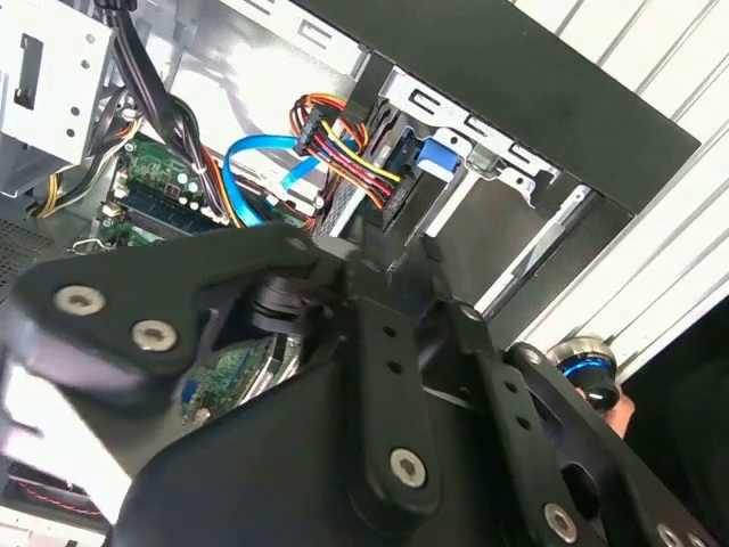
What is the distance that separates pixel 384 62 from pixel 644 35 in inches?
10.17

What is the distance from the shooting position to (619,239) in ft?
1.308

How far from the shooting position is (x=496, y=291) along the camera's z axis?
220mm

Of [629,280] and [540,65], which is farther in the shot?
[629,280]

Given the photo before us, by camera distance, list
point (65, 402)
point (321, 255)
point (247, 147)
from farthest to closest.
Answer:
point (247, 147) → point (321, 255) → point (65, 402)

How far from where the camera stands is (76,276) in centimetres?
6.9

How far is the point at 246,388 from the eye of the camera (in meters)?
0.395

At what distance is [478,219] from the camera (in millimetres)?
316

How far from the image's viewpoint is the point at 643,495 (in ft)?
0.271

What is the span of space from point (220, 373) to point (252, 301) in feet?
1.281

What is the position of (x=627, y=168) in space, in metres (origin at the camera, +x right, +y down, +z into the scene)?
(0.107, -0.042, 0.181)

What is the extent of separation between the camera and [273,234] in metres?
0.109

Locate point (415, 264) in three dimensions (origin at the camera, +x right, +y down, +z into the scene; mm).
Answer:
(16, -2, 140)

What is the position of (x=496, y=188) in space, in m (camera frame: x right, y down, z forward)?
(0.092, -0.057, 0.310)

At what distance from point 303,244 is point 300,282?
0.011 meters

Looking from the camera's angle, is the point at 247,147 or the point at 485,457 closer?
the point at 485,457

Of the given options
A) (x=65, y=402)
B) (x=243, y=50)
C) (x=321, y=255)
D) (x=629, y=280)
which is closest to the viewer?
(x=65, y=402)

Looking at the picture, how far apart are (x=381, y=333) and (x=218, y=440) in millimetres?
37

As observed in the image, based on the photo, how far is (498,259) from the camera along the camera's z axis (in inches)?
10.60

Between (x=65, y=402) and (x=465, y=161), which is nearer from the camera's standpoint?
(x=65, y=402)

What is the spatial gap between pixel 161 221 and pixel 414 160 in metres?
0.220

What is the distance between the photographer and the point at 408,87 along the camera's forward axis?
0.169 metres

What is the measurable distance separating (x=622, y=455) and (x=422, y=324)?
0.056m
